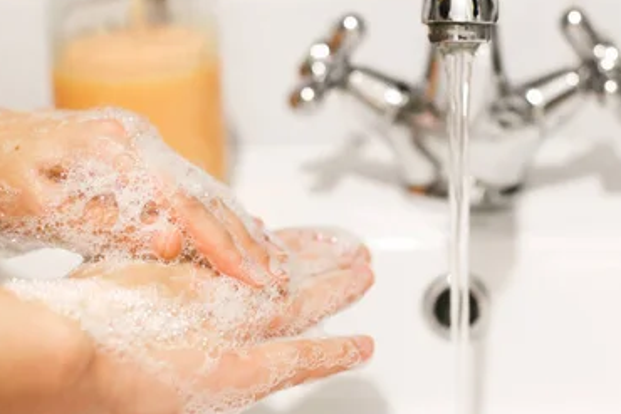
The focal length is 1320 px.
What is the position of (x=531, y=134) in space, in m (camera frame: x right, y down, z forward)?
(0.11, -0.04, 0.65)

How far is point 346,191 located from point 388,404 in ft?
0.38

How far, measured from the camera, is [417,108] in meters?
0.65

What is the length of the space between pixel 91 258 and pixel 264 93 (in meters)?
0.23

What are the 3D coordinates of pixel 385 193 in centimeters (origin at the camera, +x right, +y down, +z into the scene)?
(4, -1, 70)

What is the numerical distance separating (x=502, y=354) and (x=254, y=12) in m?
0.23

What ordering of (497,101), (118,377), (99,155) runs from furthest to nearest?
(497,101) > (99,155) > (118,377)

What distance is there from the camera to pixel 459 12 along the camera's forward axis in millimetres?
494

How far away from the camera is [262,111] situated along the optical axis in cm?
74

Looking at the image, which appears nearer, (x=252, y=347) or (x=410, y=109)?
(x=252, y=347)

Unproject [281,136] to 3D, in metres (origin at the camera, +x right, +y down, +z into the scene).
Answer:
(-0.02, -0.04, 0.75)

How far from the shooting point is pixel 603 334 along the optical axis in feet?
2.12

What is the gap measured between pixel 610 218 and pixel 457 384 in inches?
4.5

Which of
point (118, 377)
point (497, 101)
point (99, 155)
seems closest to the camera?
point (118, 377)

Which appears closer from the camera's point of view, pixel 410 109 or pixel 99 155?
pixel 99 155

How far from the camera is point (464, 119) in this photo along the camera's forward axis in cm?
55

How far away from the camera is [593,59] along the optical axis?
642mm

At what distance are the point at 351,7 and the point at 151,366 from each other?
33 centimetres

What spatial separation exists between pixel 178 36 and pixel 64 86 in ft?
0.20

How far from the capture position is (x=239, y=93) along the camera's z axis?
0.74 meters

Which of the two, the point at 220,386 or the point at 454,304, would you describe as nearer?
the point at 220,386

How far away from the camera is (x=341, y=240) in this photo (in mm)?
602

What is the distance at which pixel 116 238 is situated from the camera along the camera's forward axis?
1.74ft
